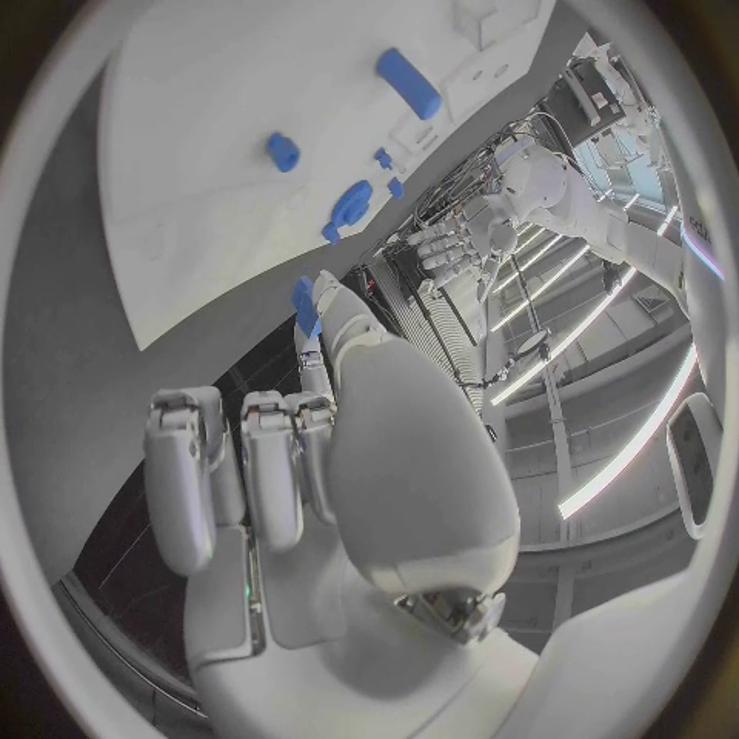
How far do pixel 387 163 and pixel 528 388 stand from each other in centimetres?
393.5

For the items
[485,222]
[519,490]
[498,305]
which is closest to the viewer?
[485,222]

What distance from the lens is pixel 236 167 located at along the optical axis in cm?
7.2

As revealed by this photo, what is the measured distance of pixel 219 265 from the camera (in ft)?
0.46

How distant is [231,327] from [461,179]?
70.4cm

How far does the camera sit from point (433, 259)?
334 mm

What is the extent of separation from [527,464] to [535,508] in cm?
62.8

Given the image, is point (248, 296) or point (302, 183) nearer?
point (302, 183)

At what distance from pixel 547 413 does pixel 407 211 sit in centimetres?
344.0

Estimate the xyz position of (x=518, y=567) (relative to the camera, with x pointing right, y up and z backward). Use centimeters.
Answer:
(141.2, -144.8, -123.9)

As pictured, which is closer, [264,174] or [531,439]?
[264,174]

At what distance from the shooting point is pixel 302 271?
0.34 metres

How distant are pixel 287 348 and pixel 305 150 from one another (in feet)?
2.54

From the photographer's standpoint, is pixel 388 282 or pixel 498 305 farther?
pixel 498 305

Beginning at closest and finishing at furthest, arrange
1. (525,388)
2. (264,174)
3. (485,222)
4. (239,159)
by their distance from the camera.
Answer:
(239,159) → (264,174) → (485,222) → (525,388)

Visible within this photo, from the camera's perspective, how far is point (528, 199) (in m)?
0.21

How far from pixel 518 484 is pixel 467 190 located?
124.20 inches

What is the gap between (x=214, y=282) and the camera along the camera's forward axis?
0.496 ft

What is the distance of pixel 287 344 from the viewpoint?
0.83 metres

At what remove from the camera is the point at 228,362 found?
37.2cm

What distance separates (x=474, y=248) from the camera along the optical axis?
0.968 ft

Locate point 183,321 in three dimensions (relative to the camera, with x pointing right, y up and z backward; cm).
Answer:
(-17.3, 3.7, -15.5)

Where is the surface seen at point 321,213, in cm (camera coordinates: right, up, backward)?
(-4.8, 14.3, -21.1)
